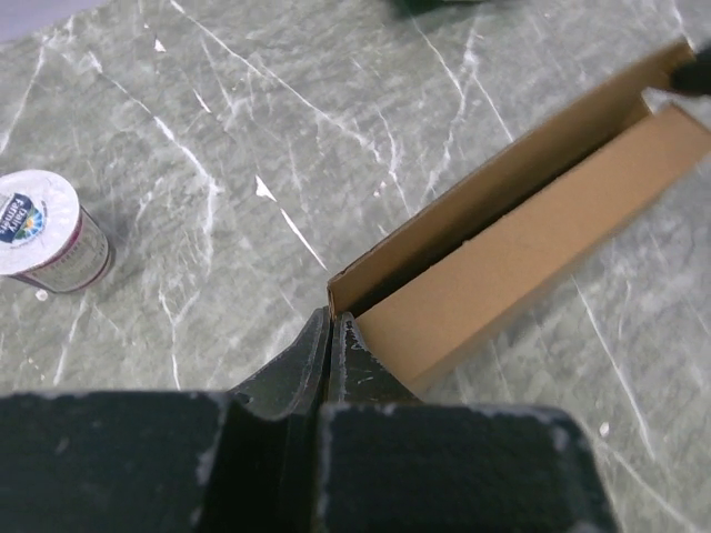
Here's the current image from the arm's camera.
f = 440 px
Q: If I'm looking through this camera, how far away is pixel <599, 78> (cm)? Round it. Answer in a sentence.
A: From the lens, pixel <599, 78> is about 40 cm away.
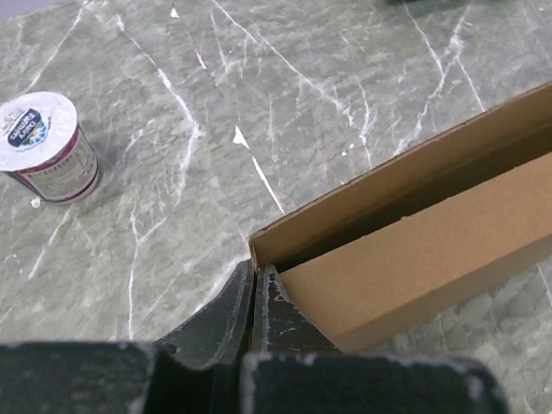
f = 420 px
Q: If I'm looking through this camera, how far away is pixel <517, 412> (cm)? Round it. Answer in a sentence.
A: From the lens, pixel <517, 412> is about 24 cm away.
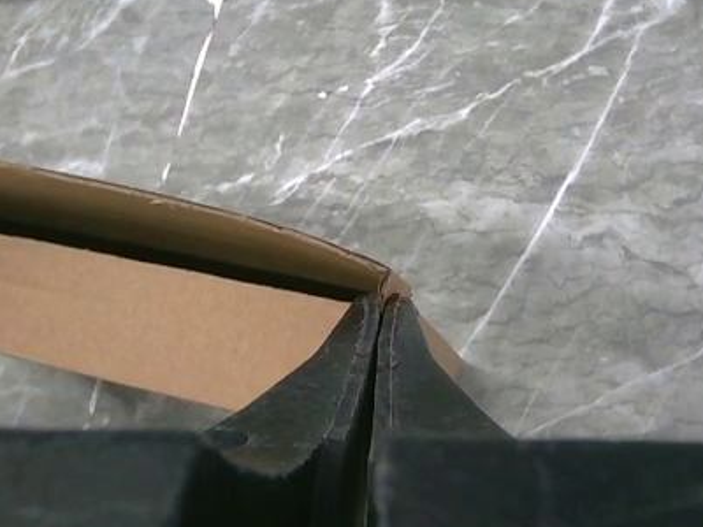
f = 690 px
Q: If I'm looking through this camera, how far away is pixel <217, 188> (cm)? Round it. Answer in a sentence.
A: From the lens, pixel <217, 188> is about 33 cm away.
